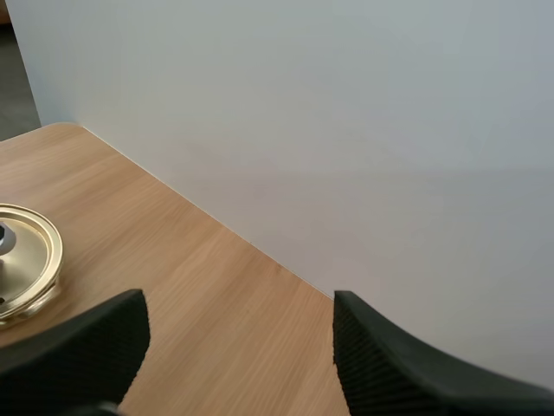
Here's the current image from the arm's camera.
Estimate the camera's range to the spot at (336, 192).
Roughly 48.1 cm.

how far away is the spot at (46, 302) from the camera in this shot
Roughly 45.7 cm.

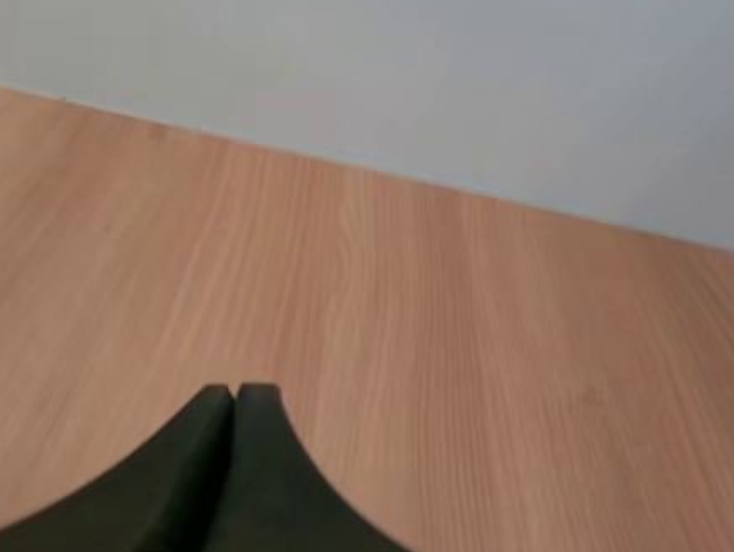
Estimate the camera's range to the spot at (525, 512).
Roughly 29.1 cm.

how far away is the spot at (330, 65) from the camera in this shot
Roughly 41.0 cm.

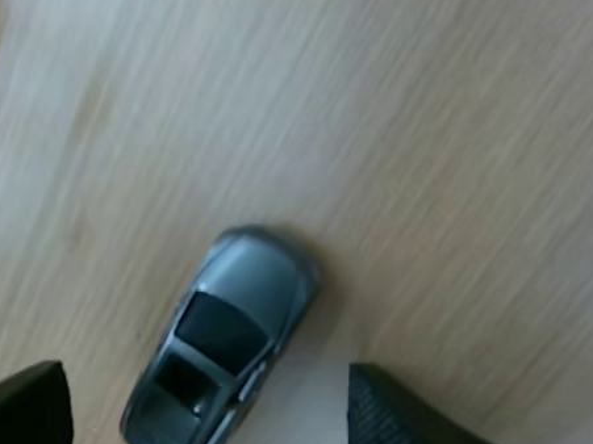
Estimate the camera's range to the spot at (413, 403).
Roughly 9.1 cm.

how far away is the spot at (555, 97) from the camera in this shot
Roughly 10.0 cm.

